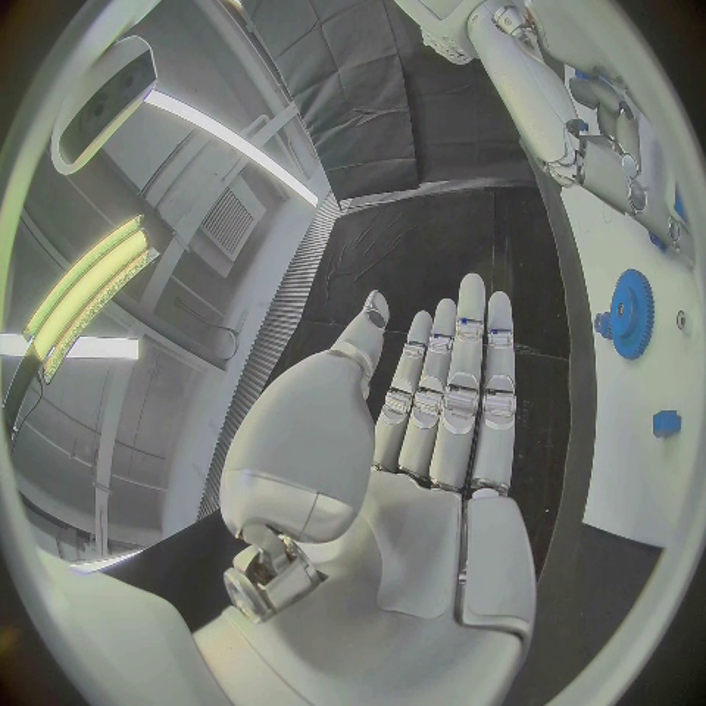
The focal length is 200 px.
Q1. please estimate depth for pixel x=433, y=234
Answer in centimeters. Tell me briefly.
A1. Close to 93 centimetres.

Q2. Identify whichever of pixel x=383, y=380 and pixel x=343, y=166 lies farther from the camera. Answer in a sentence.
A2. Pixel x=343, y=166 is farther.

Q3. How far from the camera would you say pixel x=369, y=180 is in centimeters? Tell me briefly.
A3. Estimated at 113 centimetres.

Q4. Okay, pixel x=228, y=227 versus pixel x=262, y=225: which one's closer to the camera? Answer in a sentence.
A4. That's pixel x=228, y=227.

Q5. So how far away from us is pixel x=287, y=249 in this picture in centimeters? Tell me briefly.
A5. Looks like 181 centimetres.

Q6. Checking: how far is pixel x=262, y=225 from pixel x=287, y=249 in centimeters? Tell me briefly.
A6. Just about 49 centimetres.

